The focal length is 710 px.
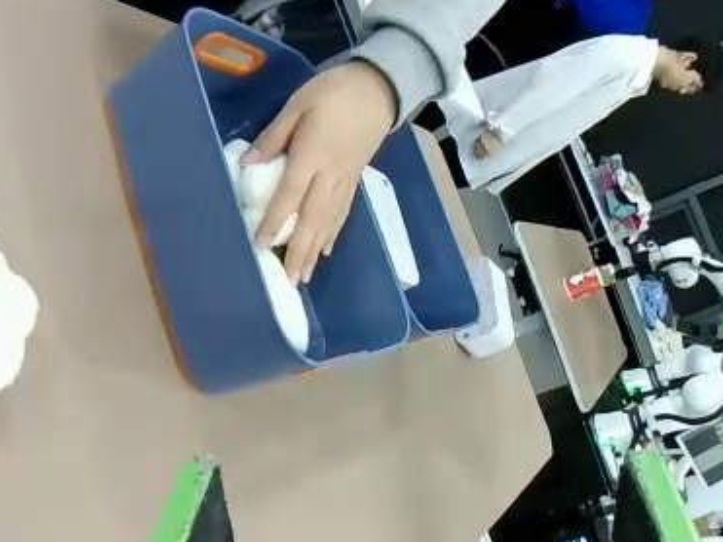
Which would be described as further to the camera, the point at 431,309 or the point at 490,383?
the point at 490,383

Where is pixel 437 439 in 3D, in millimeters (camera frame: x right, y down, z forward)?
(83, 188, 770)

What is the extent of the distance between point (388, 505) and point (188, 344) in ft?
0.912

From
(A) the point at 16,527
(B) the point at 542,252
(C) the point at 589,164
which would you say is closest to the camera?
(A) the point at 16,527

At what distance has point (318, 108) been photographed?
1.785 feet

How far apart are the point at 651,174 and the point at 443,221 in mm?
4136

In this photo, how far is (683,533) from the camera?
10.6cm

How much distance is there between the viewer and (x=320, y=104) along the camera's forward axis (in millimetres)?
545

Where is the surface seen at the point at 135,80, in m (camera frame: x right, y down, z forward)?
(-0.169, -0.140, 0.494)

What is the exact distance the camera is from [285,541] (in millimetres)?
498

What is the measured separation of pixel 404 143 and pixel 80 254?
463mm

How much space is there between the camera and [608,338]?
2478 mm

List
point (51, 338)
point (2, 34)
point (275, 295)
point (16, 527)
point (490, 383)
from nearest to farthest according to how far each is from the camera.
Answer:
point (16, 527) → point (51, 338) → point (2, 34) → point (275, 295) → point (490, 383)

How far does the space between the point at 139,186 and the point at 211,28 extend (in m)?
0.139

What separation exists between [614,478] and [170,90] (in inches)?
72.24

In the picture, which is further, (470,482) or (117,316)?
(470,482)

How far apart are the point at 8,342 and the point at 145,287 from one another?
16.4 cm

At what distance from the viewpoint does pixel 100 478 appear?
0.386m

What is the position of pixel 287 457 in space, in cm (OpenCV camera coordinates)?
(-6.0, 14.6, 54.3)

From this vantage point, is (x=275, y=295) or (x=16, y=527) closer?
(x=16, y=527)

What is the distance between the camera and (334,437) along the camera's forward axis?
606mm

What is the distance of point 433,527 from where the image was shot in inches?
27.11

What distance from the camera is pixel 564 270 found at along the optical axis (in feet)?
7.155
